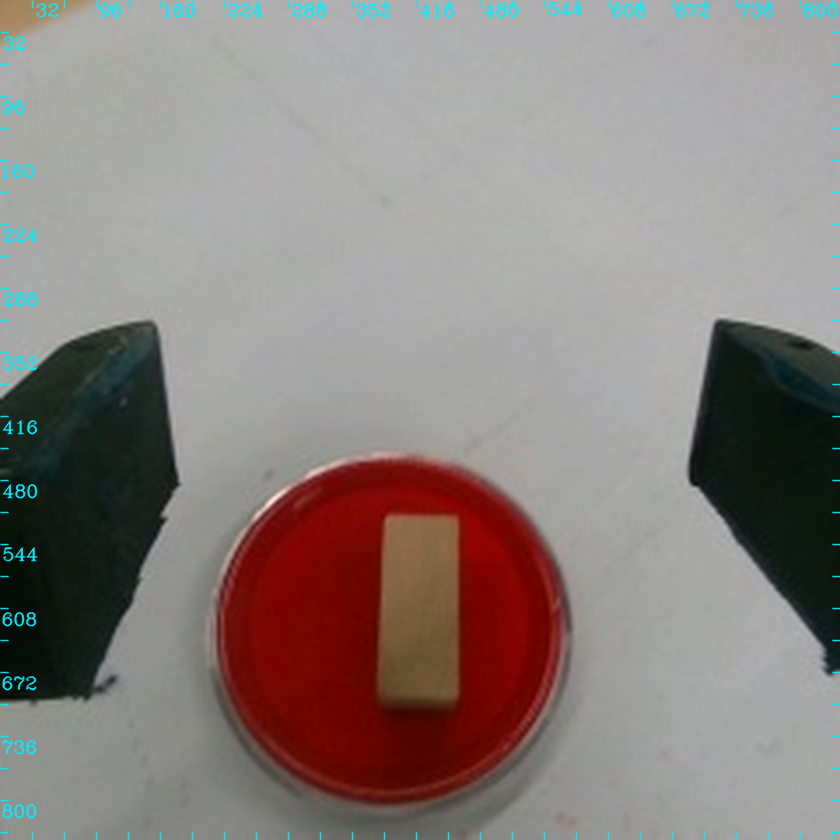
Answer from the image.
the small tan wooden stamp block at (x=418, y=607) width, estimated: 1.5 cm
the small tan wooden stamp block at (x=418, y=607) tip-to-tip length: 3.7 cm
